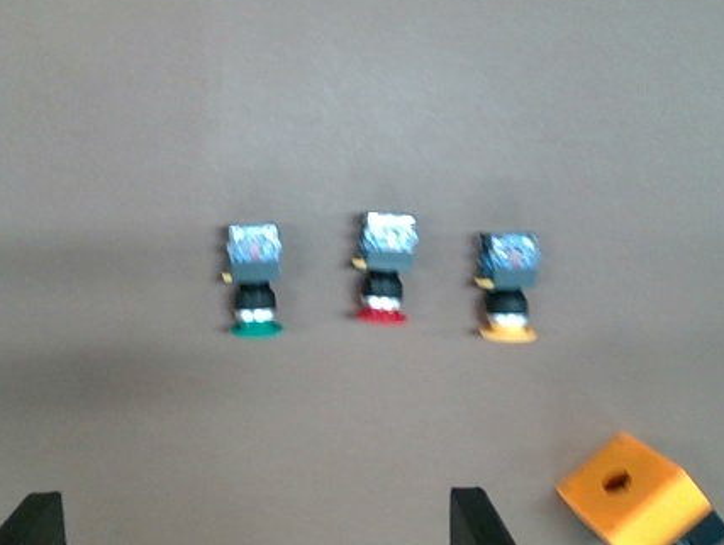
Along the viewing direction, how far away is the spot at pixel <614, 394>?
about 53.2 cm
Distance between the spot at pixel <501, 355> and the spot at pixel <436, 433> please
about 7.7 cm
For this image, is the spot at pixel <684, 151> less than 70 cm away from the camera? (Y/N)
Y
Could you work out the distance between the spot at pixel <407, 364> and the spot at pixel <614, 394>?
about 16.9 cm
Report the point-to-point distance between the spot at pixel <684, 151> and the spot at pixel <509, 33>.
about 16.3 cm
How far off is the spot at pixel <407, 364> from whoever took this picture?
about 49.4 cm
